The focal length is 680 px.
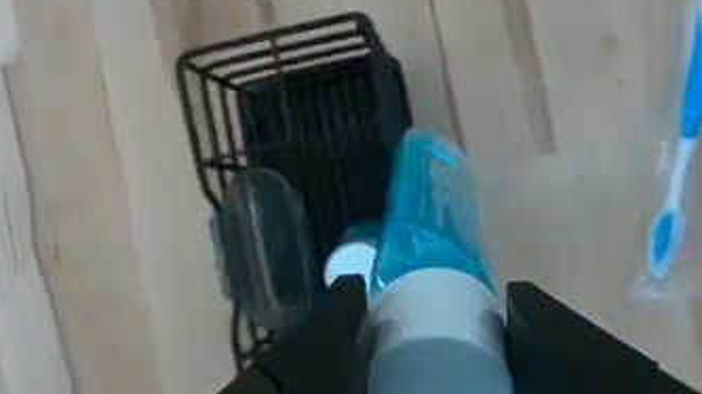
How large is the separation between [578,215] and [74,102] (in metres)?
0.26

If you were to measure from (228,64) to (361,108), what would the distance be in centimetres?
7.0

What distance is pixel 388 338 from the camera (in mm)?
91

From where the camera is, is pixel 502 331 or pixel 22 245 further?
pixel 22 245

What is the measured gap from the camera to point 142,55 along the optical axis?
1.168 ft

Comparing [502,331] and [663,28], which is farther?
[663,28]

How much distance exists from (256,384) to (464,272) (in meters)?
0.04

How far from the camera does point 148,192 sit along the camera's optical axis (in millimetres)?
353

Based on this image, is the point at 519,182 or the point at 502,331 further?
the point at 519,182

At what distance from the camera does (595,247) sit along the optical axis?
0.32 meters

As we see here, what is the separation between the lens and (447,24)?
33.5 centimetres

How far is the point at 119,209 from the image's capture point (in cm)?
35.5

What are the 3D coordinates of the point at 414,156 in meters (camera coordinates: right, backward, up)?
(0.015, -0.160, 0.009)

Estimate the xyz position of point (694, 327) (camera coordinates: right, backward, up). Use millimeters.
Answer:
(161, -315, -61)

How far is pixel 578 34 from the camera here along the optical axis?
0.33 meters

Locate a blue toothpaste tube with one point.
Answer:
(431, 258)

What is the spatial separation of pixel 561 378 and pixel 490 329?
0.02 meters

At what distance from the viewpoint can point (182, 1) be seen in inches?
13.94
